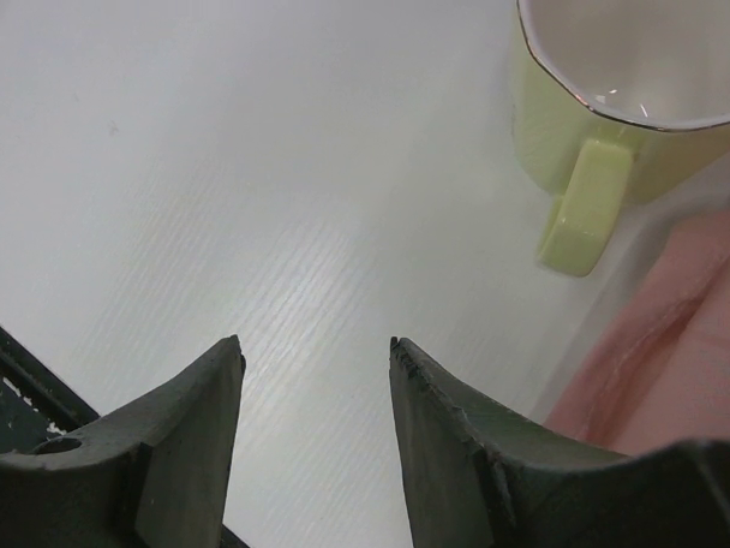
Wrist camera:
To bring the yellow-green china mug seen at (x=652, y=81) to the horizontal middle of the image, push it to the left.
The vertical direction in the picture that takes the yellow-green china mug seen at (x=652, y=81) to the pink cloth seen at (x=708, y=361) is down.
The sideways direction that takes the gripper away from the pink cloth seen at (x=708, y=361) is left.
